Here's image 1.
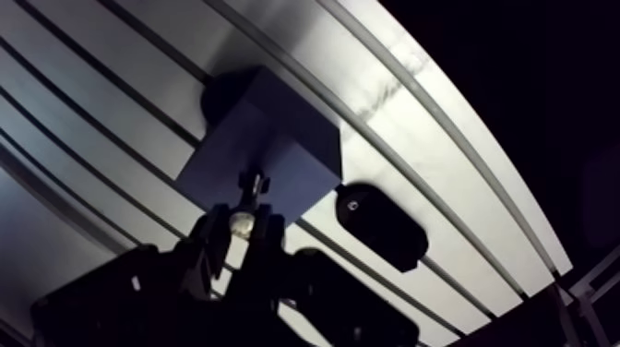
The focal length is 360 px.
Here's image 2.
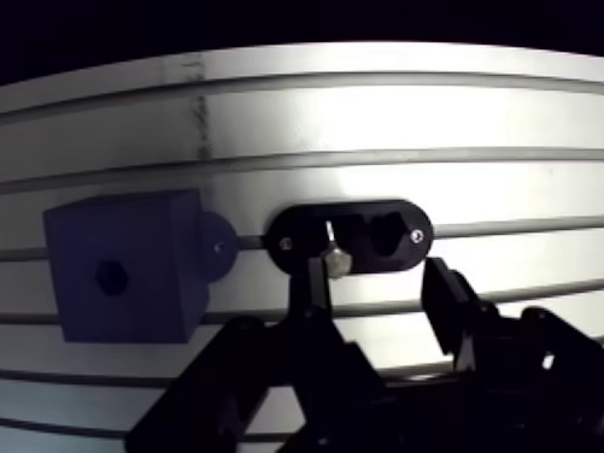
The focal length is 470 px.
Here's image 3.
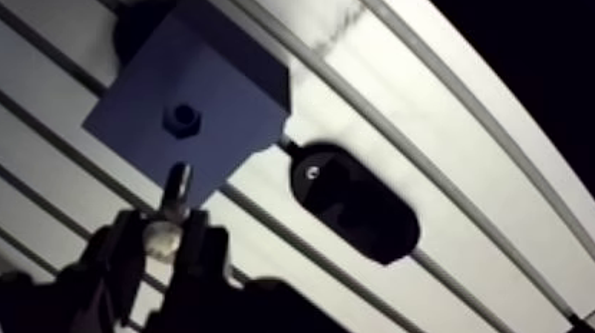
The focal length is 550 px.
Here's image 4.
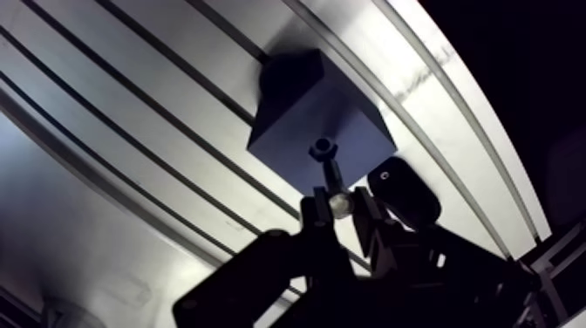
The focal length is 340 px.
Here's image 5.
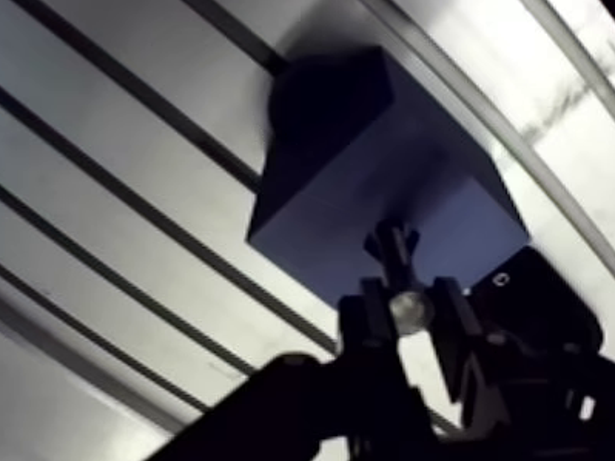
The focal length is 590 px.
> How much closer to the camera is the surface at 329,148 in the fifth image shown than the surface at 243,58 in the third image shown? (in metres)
0.064 m
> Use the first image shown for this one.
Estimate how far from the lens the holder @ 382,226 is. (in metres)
0.286 m
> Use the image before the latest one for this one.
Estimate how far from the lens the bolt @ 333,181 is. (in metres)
0.185 m
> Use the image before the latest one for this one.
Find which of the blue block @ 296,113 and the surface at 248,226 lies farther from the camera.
the surface at 248,226
